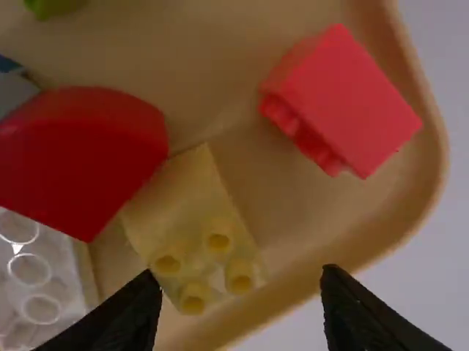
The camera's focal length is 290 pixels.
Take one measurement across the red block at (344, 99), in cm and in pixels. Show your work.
Physical size ≈ 2.8 cm
Edges: (296, 144), (379, 68)
Apparent size = √((379 − 296)² + (144 − 68)²) = 113 px
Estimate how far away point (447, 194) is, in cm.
11.5
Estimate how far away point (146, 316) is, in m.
0.081
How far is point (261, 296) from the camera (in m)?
0.118
